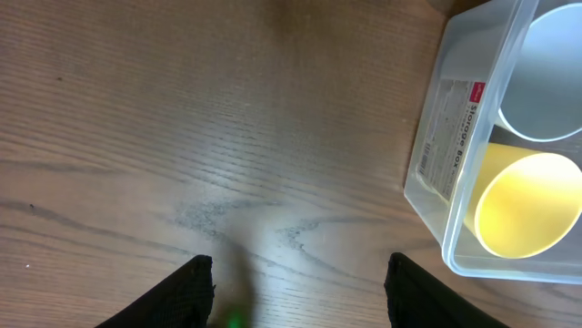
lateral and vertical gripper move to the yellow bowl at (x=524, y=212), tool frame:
7 in to the right; 2 in down
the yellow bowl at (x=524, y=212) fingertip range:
8 in
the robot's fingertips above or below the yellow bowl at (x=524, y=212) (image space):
below
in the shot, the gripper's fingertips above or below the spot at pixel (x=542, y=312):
above
